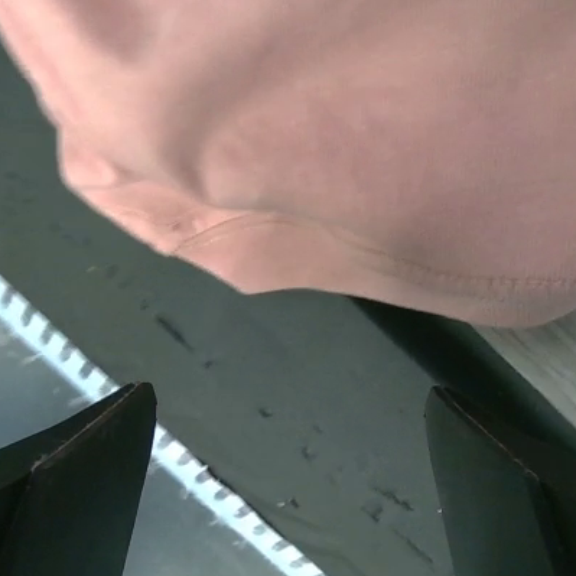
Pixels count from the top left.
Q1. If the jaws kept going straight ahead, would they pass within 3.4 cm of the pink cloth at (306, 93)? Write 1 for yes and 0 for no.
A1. 0

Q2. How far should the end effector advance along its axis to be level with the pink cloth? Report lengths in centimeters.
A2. 1.7 cm

